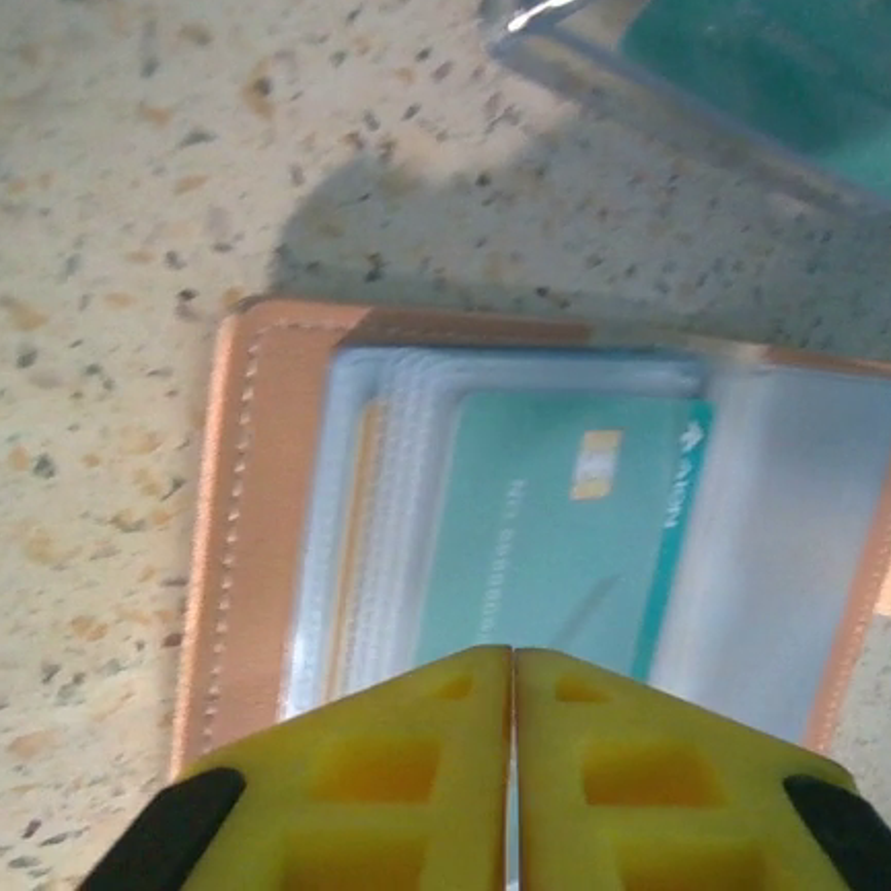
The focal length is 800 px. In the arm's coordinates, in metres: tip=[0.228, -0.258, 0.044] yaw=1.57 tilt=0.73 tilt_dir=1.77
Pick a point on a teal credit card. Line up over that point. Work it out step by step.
Teal credit card: at (546, 531)
Where the gripper would land: (421, 617)
Offset right in the image ≈ 0.021 m
Offset up in the image ≈ 0.006 m
Image right, in the arm's axes = (cos(yaw), sin(yaw)) = (cos(1.57), sin(1.57)) = (0.001, 1.000)
Image up, in the arm's axes = (-sin(yaw), cos(yaw)) = (-1.000, 0.001)
Move = offset right × image right + offset up × image up = 0.021 × (0.001, 1.000) + 0.006 × (-1.000, 0.001) = (-0.006, 0.021) m
Goal = tip + move = (0.228, -0.258) + (-0.006, 0.021) = (0.222, -0.237) m
Distance to move = √((-0.006)² + 0.021²) = 0.022 m
Lined up before the move (within 0.02 m)? 0.022 ≥ 0.02, so no
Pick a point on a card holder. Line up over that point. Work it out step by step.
Card holder: at (233, 523)
Where the gripper would land: (421, 617)
Offset right in the image ≈ -0.019 m
Offset up in the image ≈ 0.016 m
Image right, in the arm's axes = (cos(yaw), sin(yaw)) = (cos(1.57), sin(1.57)) = (0.001, 1.000)
Image up, in the arm's axes = (-sin(yaw), cos(yaw)) = (-1.000, 0.001)
Move = offset right × image right + offset up × image up = -0.019 × (0.001, 1.000) + 0.016 × (-1.000, 0.001) = (-0.016, -0.019) m
Goal = tip + move = (0.228, -0.258) + (-0.016, -0.019) = (0.212, -0.277) m
Distance to move = √((-0.016)² + (-0.019)²) = 0.025 m
Lined up before the move (within 0.02 m)? 0.025 ≥ 0.02, so no
